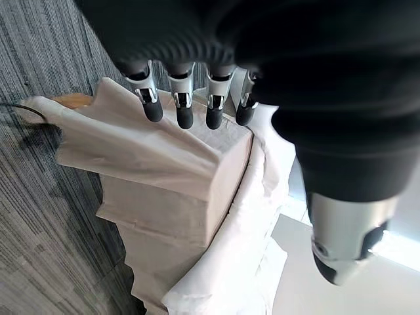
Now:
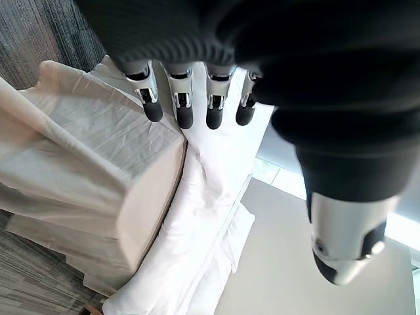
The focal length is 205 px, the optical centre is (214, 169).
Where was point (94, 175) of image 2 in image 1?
[197, 149]
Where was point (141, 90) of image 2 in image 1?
on the gripper
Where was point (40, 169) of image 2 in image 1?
[162, 143]
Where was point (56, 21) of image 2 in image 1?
hidden
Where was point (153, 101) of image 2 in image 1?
on the gripper
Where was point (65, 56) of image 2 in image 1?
hidden
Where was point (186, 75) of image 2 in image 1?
on the gripper
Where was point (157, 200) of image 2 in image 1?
[232, 180]
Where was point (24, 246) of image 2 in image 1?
[82, 252]
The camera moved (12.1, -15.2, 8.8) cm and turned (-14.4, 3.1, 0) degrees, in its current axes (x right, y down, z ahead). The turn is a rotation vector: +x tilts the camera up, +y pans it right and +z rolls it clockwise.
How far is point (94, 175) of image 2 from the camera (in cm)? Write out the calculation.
Same point in image 1: (197, 149)
Lens distortion: small
Corrected for the turn = (197, 149) rotated by (14.4, -3.1, 0) degrees = (184, 94)
Parallax in x = 184 − 94 = 90 px
Pixels from centre = 184 − 214 = -30 px
Depth = (focal length × move right − pixels from centre × move ahead) / parallax = (205 × 12.1 − (-30) × 8.8) / 90 = (2480.5 − (-264)) / 90 = 2744.5 / 90 = 30.5 cm
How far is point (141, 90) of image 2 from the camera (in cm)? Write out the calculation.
Same point in image 1: it moves with the camera, so can't triangulate
Estimated depth ≈ 12.8 cm
